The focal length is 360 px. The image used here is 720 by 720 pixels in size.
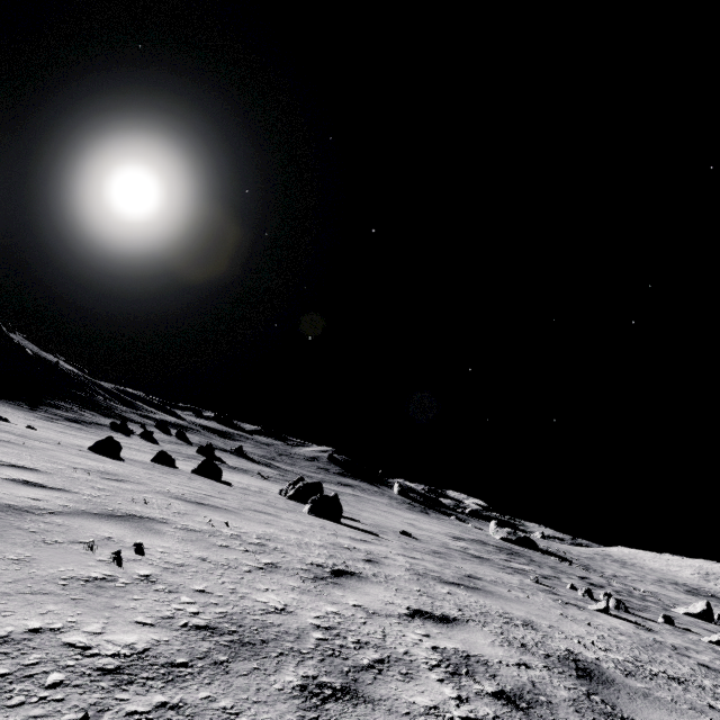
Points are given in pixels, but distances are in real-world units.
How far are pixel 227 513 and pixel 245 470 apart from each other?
27413mm

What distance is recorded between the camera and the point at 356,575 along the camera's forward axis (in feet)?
12.4

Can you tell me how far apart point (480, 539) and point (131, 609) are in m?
39.3

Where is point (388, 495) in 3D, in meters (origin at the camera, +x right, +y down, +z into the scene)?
(6.12, 28.92, 76.81)

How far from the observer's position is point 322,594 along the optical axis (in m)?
2.78

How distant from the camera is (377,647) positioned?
206 centimetres

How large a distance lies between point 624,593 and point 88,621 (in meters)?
32.8

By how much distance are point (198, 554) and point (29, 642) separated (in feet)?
5.84

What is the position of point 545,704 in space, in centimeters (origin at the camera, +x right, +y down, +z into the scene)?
(99, 185, 193)

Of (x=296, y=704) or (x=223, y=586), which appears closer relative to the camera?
(x=296, y=704)

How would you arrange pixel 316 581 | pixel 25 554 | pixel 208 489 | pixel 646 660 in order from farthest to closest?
1. pixel 208 489
2. pixel 646 660
3. pixel 316 581
4. pixel 25 554

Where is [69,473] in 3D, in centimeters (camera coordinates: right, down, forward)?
(-405, 158, 502)

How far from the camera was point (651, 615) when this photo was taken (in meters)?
10.6

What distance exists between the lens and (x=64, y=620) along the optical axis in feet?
4.72

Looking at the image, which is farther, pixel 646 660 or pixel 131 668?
pixel 646 660

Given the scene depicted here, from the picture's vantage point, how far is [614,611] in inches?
316

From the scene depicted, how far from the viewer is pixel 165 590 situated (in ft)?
6.63

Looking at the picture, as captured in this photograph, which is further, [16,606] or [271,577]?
[271,577]

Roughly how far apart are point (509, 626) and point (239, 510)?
15.0 ft

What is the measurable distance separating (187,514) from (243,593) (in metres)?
2.61

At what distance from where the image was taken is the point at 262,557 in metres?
3.41

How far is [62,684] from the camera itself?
3.59 ft

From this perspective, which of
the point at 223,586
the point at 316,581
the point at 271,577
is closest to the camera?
the point at 223,586
